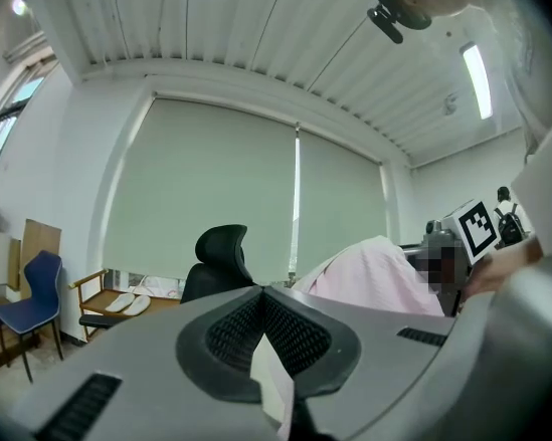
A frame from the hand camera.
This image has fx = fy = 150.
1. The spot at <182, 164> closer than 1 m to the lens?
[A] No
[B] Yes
A
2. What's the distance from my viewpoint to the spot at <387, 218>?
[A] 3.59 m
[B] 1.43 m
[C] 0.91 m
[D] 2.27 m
D
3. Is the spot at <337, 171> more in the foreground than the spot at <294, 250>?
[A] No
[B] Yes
A
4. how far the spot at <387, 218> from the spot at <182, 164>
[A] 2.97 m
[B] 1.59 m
A
